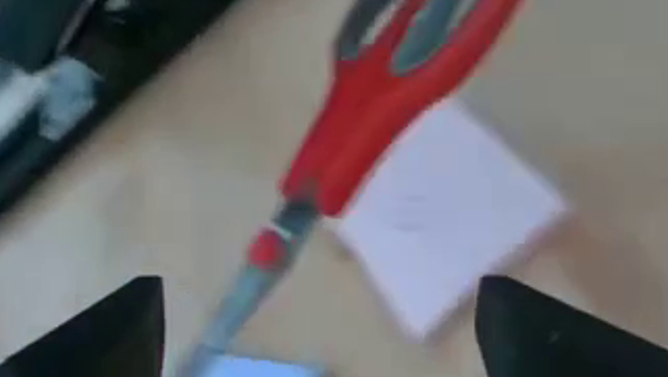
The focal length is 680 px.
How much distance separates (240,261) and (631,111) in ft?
0.63

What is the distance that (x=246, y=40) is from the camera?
0.42 metres

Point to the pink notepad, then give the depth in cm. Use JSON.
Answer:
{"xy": [450, 207], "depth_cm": 27.1}

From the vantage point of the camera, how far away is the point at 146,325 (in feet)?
0.30

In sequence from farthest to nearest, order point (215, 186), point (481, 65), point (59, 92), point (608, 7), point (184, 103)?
point (59, 92) → point (184, 103) → point (215, 186) → point (481, 65) → point (608, 7)

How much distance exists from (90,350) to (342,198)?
0.09 m

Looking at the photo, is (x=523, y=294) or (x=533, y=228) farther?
(x=533, y=228)

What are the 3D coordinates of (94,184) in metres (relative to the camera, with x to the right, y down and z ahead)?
(-0.169, -0.003, 0.462)

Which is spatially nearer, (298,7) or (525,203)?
(525,203)

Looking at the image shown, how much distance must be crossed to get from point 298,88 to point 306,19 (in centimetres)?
4.8

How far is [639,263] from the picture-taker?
0.766ft

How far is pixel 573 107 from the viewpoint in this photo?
272 mm

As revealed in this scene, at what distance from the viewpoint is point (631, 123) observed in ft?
0.84

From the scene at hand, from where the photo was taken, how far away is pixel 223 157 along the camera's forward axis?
15.30 inches

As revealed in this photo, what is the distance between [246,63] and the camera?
16.26 inches

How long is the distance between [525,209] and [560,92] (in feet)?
0.18

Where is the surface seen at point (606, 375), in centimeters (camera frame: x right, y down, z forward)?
(3.0, 2.1, 7.7)

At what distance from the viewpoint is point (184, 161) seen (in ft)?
1.35
